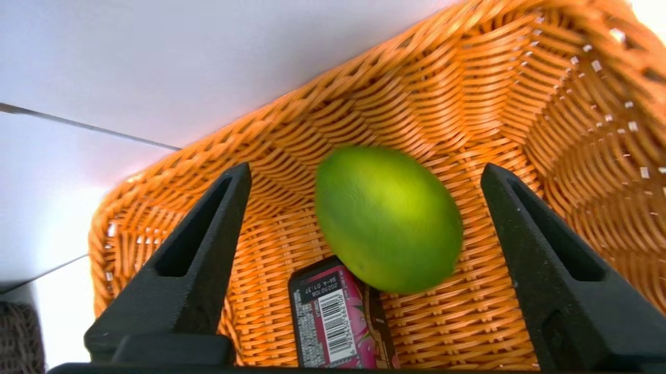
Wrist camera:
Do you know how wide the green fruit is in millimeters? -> 84 mm
